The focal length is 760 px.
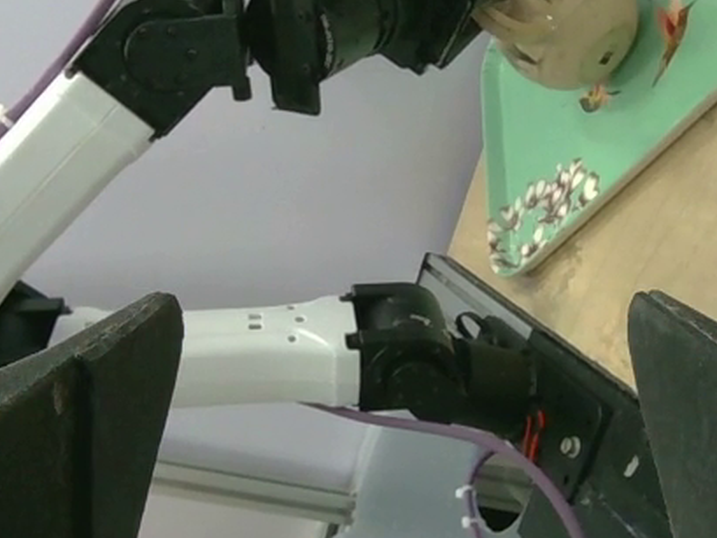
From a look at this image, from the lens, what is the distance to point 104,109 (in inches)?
15.41

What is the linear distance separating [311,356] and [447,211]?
37.8cm

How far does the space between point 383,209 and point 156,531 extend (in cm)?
50.9

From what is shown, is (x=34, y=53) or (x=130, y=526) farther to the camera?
(x=34, y=53)

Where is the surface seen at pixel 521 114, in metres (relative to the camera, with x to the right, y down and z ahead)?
(0.155, -0.146, 0.708)

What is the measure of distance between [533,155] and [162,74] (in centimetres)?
37.9

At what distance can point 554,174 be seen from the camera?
24.43 inches

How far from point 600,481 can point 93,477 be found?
416 mm

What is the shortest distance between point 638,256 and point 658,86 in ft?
0.395

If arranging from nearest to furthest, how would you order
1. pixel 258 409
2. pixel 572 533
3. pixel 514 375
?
1. pixel 572 533
2. pixel 514 375
3. pixel 258 409

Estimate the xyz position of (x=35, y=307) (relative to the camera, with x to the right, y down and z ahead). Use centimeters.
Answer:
(-19.9, 2.3, 48.7)

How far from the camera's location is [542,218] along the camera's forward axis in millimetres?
620

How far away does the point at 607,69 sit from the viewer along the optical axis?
547mm

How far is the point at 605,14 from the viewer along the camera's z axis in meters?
0.512

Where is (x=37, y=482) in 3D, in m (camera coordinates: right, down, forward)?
(-0.039, 0.026, 0.097)

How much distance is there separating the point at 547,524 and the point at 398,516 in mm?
266

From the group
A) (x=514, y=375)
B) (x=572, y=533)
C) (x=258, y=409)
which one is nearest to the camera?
(x=572, y=533)

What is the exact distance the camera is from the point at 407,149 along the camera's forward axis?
798mm

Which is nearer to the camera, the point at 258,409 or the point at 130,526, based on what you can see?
the point at 130,526

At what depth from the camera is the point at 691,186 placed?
45.9 cm

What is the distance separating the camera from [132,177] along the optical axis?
74.8 centimetres

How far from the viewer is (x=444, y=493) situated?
66.7 centimetres

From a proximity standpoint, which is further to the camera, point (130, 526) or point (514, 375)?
point (514, 375)
